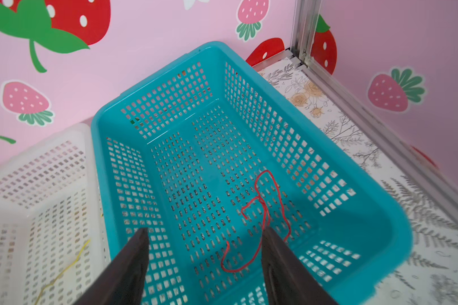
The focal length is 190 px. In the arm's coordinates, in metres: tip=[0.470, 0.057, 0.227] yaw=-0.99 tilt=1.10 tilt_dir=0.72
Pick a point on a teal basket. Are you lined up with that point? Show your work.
Teal basket: at (172, 97)
Where the gripper would land if it went straight down: (244, 259)
Gap right in the image ≈ -0.099 m
Gap up in the image ≈ 0.246 m
Image right, in the arm's axes = (cos(yaw), sin(yaw)) = (cos(-0.99), sin(-0.99)) = (0.549, -0.836)
Image up, in the arm's axes = (-sin(yaw), cos(yaw)) = (0.836, 0.549)
Move = gap right × image right + gap up × image up = -0.099 × (0.549, -0.836) + 0.246 × (0.836, 0.549) = (0.151, 0.218) m
Target = tip + move = (0.470, 0.057) + (0.151, 0.218) = (0.621, 0.275) m
Length of the move = √(0.151² + 0.218²) = 0.265 m
Lined up (within 0.02 m)? 0.265 ≥ 0.02, so no
